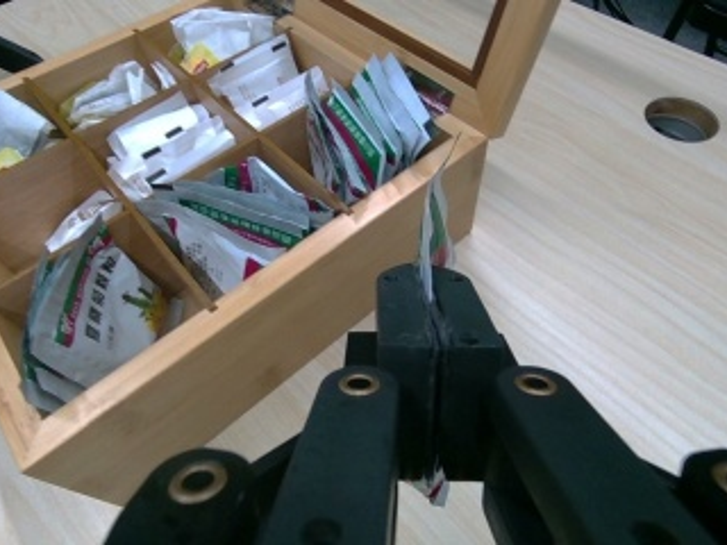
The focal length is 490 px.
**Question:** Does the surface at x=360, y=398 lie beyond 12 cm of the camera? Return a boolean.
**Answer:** false

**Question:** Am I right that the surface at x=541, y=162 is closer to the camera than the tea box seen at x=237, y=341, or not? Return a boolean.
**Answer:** false

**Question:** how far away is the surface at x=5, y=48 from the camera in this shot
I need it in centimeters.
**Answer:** about 38.4 cm

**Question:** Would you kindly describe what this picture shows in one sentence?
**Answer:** On a light wood-grain table, a black gripper pinches a thin packet next to an open, divided wooden box filled with white, green and magenta sachets.

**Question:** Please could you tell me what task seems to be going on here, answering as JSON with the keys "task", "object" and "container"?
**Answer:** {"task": "moving a packet into or out of a divided box", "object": "thin packet", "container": "open wooden box with compartments"}

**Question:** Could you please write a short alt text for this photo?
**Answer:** A black gripper holds a thin packet beside an open wooden box of sachets.

